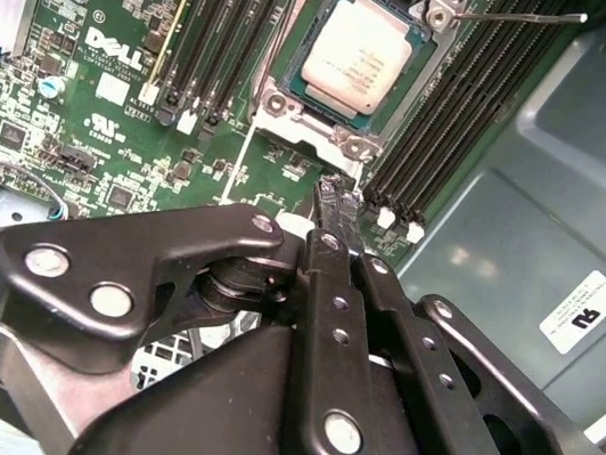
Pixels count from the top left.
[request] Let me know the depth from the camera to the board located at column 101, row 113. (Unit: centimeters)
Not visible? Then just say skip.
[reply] Approximately 21.8 cm.
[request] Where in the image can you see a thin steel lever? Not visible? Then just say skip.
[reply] column 523, row 16
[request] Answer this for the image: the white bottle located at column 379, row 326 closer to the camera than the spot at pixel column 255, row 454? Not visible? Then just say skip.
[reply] skip
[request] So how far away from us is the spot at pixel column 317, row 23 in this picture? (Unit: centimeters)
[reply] Approximately 20.5 cm.
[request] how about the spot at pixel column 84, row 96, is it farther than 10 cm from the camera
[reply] Yes.
